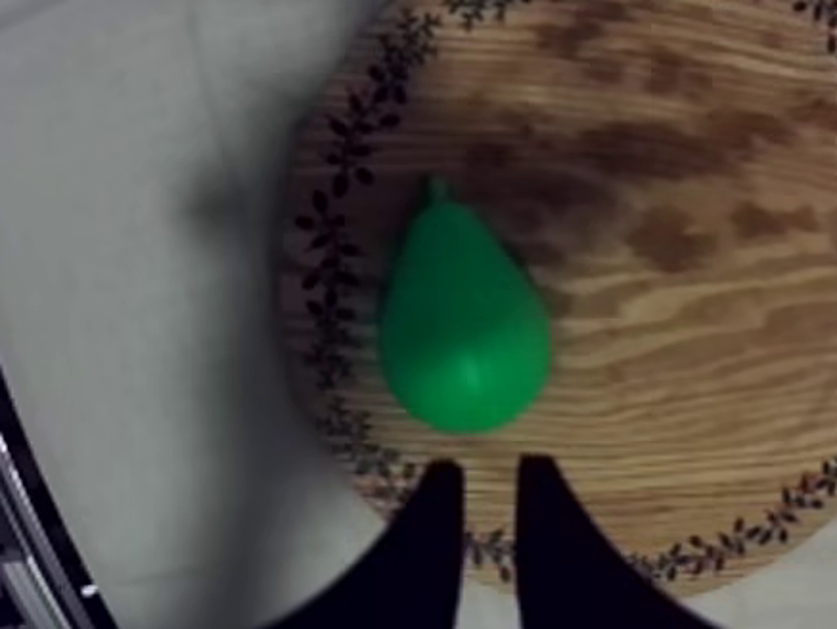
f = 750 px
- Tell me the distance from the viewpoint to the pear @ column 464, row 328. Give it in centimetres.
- 23.9 centimetres, roughly.
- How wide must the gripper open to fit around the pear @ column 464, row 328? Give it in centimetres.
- About 5.8 centimetres across.
